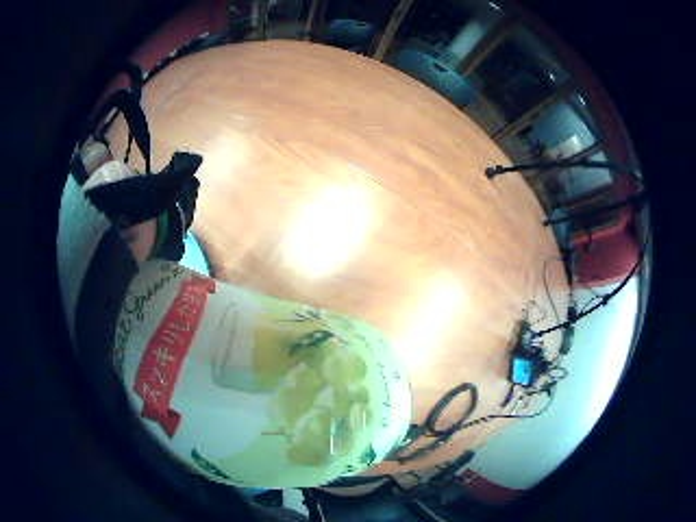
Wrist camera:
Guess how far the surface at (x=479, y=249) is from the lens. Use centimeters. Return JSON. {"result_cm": 31.1}
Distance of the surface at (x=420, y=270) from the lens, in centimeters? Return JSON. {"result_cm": 26.7}
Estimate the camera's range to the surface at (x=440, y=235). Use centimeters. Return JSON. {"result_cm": 28.7}
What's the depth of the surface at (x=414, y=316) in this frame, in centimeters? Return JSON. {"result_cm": 25.1}
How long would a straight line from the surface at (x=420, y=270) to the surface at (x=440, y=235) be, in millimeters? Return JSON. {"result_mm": 82}
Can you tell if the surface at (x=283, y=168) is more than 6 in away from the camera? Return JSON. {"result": true}
